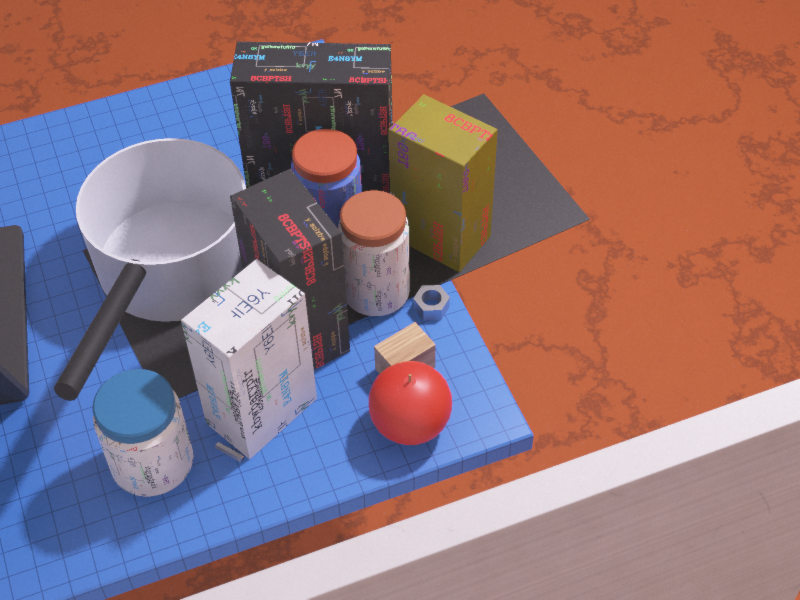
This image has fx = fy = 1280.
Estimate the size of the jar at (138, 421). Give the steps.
Actual span ≈ 12.0 cm
Edges: (122, 372), (162, 492)
Span in pixels = sqrt((162 - 122)^2 + (492 - 372)^2) = 126 px
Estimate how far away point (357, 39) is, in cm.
263.9
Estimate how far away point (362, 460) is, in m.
1.206
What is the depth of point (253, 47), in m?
1.260
